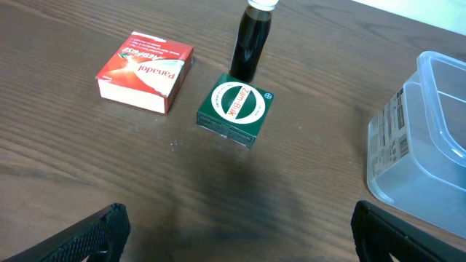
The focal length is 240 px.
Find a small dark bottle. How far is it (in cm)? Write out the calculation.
Location: (253, 44)
Endpoints: (238, 33), (265, 42)
Apparent size = sqrt((265 - 238)^2 + (42 - 33)^2) = 28 px
Real size: about 3.0 cm
Depth = focal length * real size / apparent size = 240 * 3.0 / 28 = 25.7 cm
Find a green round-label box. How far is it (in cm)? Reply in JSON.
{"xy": [237, 109], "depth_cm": 23.7}
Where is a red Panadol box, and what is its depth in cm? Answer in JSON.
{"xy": [145, 69], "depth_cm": 23.9}
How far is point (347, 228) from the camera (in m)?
0.213
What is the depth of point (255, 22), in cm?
23.5
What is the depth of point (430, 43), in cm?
46.5
